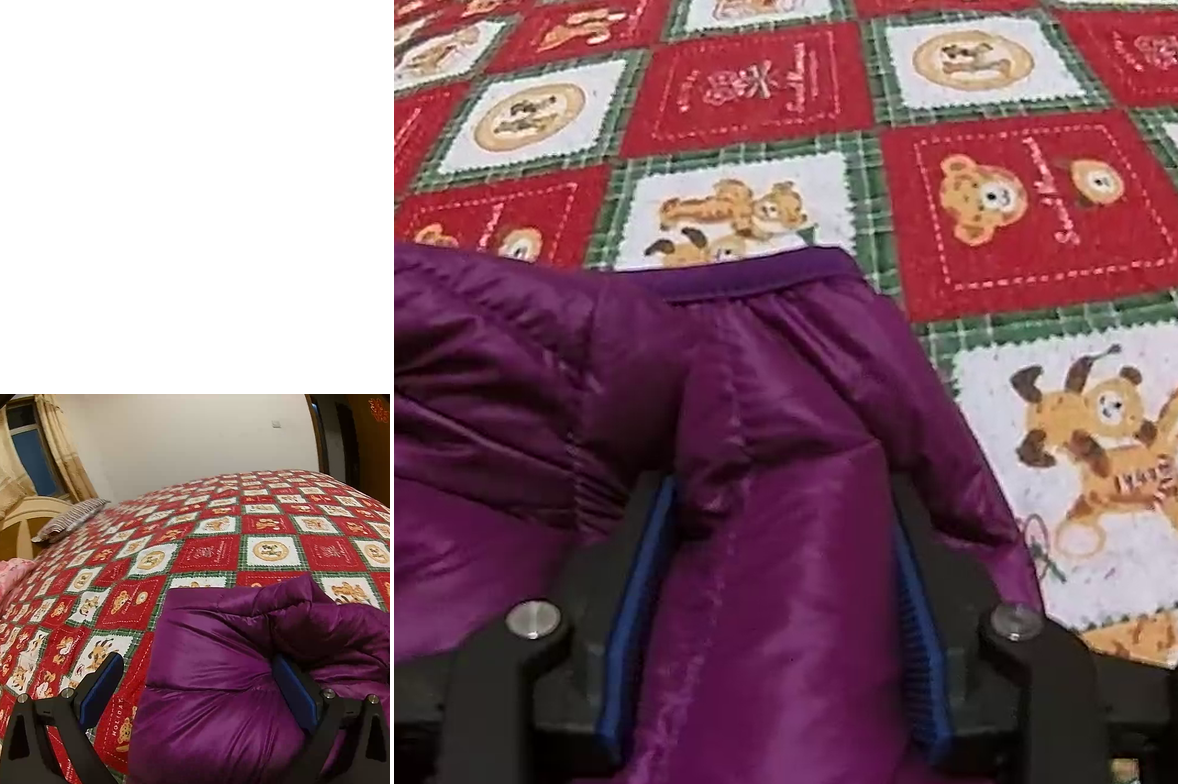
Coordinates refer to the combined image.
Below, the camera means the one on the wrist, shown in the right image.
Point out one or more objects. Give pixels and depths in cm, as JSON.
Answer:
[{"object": "jacket", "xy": [775, 676], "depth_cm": 9.2}]

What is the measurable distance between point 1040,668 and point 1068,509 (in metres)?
0.060

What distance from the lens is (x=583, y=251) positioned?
0.190 metres

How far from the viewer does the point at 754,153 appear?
0.208 meters

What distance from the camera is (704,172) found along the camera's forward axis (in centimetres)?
20.5

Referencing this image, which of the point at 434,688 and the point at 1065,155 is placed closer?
the point at 434,688

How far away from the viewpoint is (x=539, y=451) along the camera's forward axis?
13.3cm

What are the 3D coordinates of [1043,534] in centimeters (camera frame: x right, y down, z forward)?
(5.0, 2.9, 12.3)

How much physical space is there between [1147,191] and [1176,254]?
0.028 m

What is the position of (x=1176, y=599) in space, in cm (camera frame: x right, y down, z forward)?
(7.4, 4.1, 10.8)

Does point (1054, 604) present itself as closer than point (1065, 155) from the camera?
Yes

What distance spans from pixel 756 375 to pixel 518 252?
0.362 ft

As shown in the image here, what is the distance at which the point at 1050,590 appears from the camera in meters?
0.116

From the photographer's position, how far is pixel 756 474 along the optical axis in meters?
0.121

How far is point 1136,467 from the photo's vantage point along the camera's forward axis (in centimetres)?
12.7

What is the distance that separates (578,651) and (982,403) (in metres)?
0.100

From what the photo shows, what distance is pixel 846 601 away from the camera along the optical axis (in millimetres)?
100

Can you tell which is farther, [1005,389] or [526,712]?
[1005,389]
